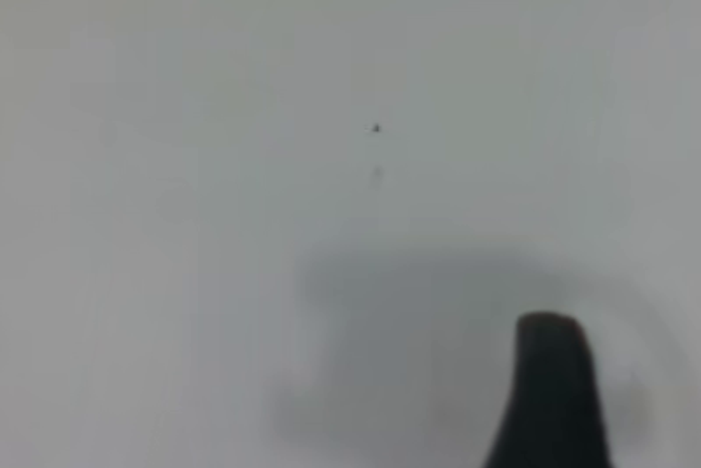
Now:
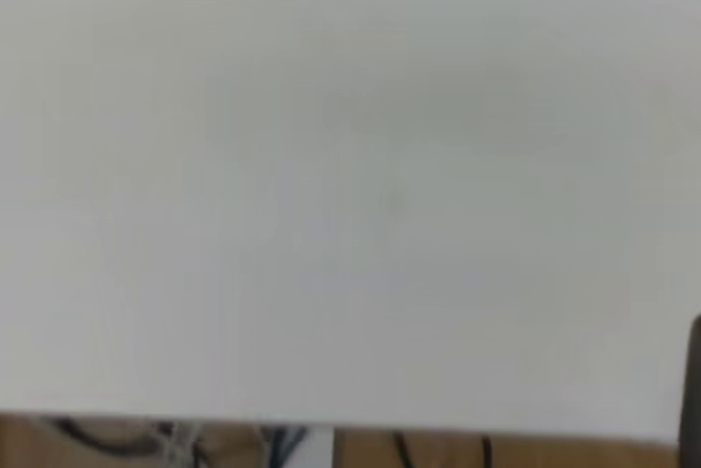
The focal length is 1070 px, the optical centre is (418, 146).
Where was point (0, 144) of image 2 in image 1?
[59, 384]
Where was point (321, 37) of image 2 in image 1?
[361, 241]
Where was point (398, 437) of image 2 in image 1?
hidden
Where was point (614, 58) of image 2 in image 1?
[667, 244]
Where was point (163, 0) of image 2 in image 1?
[197, 212]
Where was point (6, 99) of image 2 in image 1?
[57, 334]
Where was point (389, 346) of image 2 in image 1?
out of view
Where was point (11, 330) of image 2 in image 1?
out of view
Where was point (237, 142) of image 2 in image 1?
[289, 366]
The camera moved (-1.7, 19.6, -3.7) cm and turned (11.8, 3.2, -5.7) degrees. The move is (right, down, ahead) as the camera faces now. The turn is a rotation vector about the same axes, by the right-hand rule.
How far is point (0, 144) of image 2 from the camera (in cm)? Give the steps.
Match in image 1: (59, 384)
Lens distortion: small
Corrected for the turn = (59, 384) rotated by (-11.8, -3.2, 5.7) degrees = (-72, 593)
Parallax in y = 593 - 144 = 449 px
Pixels from centre = 593 - 146 = 447 px
Depth = (focal length * move down - pixels from centre * move ahead) / parallax = (1070 * 19.6 - 447 * (-3.7)) / 449 = (20972 - (-1653.9)) / 449 = 22625.9 / 449 = 50.4 cm
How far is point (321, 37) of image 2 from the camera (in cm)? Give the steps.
Match in image 1: (361, 241)
Lens distortion: small
Corrected for the turn = (361, 241) rotated by (-11.8, -3.2, 5.7) degrees = (276, 462)
Parallax in y = 462 - 37 = 425 px
Pixels from centre = 462 - 146 = 316 px
Depth = (focal length * move down - pixels from centre * move ahead) / parallax = (1070 * 19.6 - 316 * (-3.7)) / 425 = (20972 - (-1169.2)) / 425 = 22141.2 / 425 = 52.1 cm
